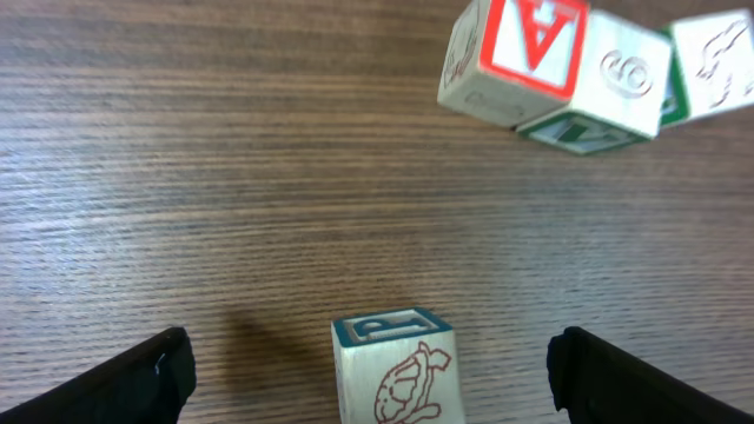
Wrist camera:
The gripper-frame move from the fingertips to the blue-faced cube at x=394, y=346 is 0.5 centimetres to the right, 0.1 centimetres up and 0.1 centimetres back.
